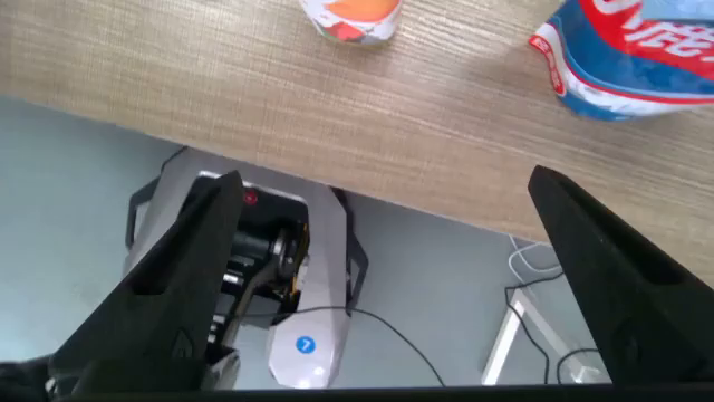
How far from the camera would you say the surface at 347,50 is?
Approx. 22.5 cm.
